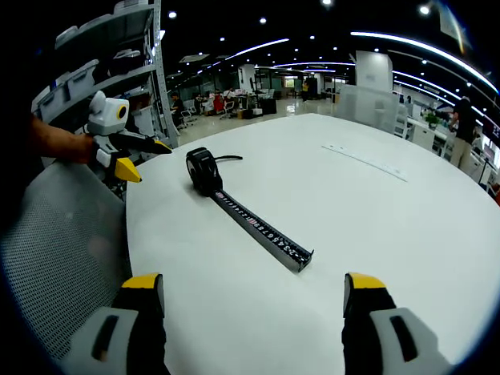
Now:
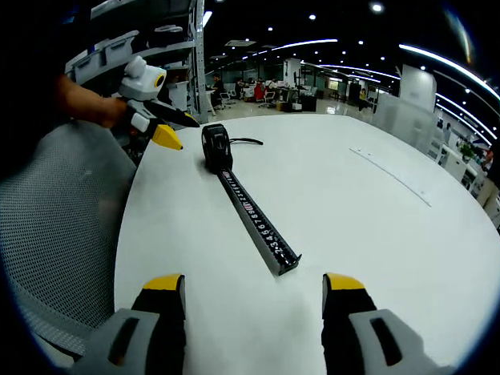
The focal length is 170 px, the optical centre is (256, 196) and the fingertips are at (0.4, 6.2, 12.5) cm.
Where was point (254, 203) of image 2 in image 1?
[256, 216]
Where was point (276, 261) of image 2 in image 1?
[293, 261]
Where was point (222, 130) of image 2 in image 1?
[207, 153]
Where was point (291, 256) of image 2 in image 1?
[304, 254]
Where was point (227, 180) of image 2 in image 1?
[223, 200]
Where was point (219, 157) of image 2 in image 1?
[209, 180]
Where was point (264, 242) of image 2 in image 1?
[278, 248]
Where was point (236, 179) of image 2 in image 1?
[231, 197]
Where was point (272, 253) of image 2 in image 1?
[288, 256]
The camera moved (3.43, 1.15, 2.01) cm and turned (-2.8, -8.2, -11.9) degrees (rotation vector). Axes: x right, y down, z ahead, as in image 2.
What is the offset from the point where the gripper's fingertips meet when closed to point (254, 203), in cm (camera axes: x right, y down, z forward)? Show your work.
Same point in image 1: (256, 216)
Lens distortion: small
Corrected for the turn = (256, 216) rotated by (2.8, 8.2, 11.9) degrees = (277, 210)
Parallax in x = 277 - 254 = 23 px
Pixels from centre = 277 - 256 = 21 px
Depth = (focal length * move right - pixels from centre * move ahead) / parallax = (170 * 3.43 - 21 * 2.01) / 23 = (583.1 - 42.21) / 23 = 540.89 / 23 = 23.5 cm
Right of the camera = (x - centre x) * depth / focal length = (254 - 256) * 23.5 / 170 = -0.3 cm
Down from the camera = (y - centre y) * depth / focal length = (203 - 196) * 23.5 / 170 = 1.0 cm
From the fingertips = (right, down, depth) - fingertips = (-0.3, 1.0, 23.5) - (0.4, 6.2, 12.5) = (-0.7, -5.2, 11.0) cm
Between the fingers? no
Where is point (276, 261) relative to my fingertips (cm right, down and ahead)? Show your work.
Same point in image 1: (293, 261)
Lens distortion: too large to triangulate
Depth ≈ 16.0 cm
Right of the camera ≈ 2.0 cm
Down from the camera ≈ 6.5 cm
From the fingertips = (right, down, depth) - fingertips = (2.0, 6.5, 16.0) - (0.4, 6.2, 12.5) = (1.6, 0.3, 3.5) cm
Between the fingers? no
